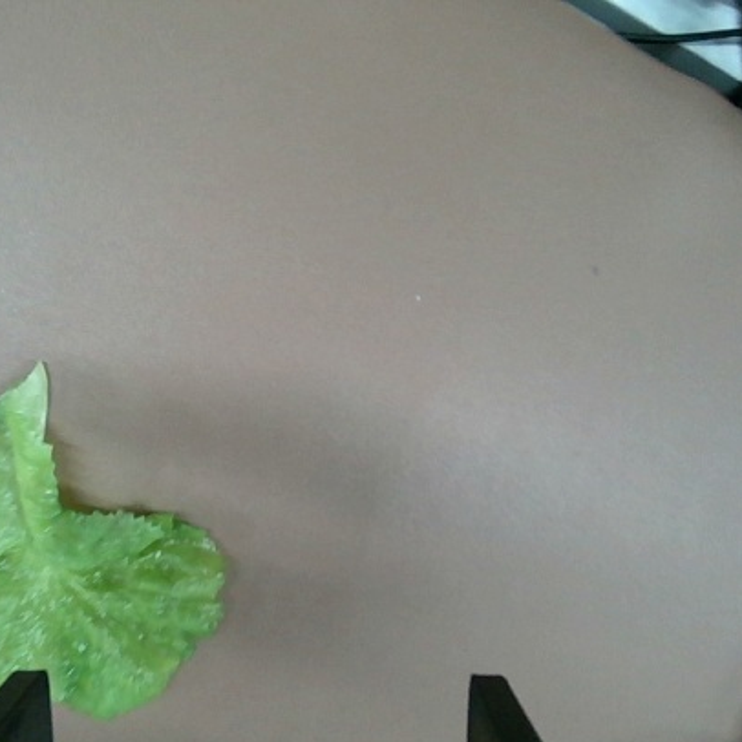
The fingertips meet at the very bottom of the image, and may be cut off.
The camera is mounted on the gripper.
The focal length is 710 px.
Operator: how much left or right till im lined up with the leaf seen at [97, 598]
(in millimetres)
Robot: Left by 88 mm.
Operator: Ignoring left-right and up-down, how far ahead of the fingers along the gripper's axis is the leaf in millimetres?
Robot: Roughly 170 mm.
